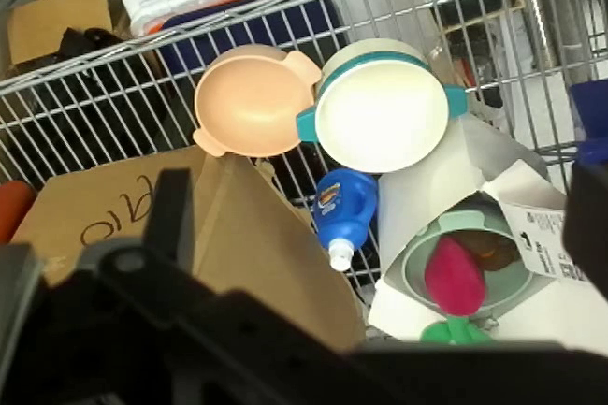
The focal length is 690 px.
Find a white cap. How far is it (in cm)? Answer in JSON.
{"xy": [340, 254], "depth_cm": 68.7}
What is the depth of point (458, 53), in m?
1.116
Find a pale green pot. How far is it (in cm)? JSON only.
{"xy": [509, 291], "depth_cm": 65.3}
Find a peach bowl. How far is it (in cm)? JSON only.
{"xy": [253, 107], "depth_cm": 72.9}
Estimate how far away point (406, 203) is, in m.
0.669
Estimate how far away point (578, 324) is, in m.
0.628
